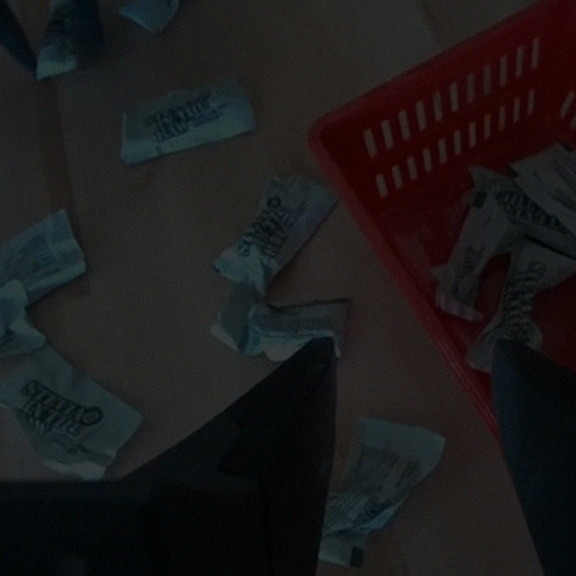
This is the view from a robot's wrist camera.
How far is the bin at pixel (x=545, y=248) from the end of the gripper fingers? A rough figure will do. 0.12 metres
